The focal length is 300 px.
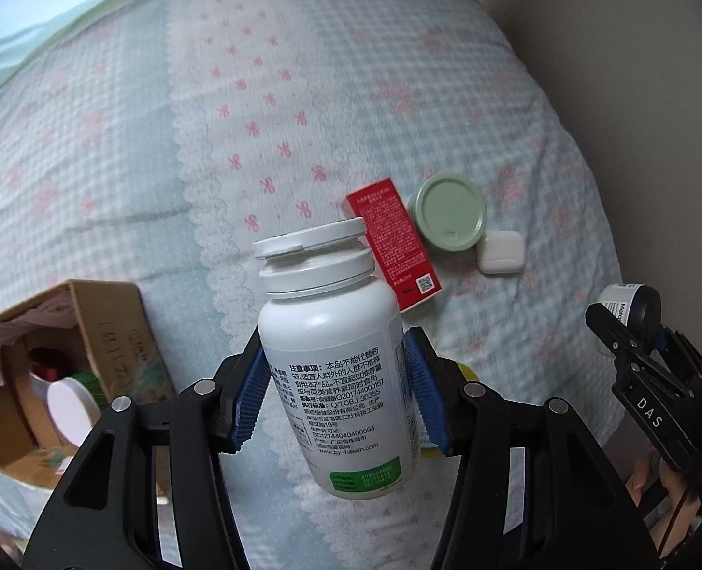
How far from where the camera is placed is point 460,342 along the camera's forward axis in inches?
11.07

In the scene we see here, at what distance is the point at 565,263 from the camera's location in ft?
0.986

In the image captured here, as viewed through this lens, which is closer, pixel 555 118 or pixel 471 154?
pixel 471 154

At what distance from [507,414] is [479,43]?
469 millimetres

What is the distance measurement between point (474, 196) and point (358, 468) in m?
0.232

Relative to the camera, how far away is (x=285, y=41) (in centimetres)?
24.9

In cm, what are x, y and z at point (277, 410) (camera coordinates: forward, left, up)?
(25.4, 6.7, -11.9)

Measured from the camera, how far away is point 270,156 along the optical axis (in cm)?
24.9

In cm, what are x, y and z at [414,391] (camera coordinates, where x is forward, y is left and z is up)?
(10.4, -2.3, -4.0)

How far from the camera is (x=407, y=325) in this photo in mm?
272

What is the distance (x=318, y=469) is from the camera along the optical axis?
0.101 m

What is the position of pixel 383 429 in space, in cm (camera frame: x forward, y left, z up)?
(9.4, -1.1, -5.0)

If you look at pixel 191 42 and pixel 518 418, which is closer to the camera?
pixel 518 418

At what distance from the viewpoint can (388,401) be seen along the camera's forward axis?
0.094 metres

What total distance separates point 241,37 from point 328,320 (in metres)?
0.355

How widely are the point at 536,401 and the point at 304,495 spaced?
0.280m

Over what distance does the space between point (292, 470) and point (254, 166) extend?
29.6 centimetres

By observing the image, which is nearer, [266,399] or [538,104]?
[266,399]

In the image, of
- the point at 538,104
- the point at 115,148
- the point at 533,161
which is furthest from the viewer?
the point at 538,104

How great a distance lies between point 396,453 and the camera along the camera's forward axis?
9.7 centimetres

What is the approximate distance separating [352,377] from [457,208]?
201 millimetres

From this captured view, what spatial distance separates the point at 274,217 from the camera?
25.2 centimetres

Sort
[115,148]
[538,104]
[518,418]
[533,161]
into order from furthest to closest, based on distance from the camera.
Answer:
[538,104], [533,161], [115,148], [518,418]
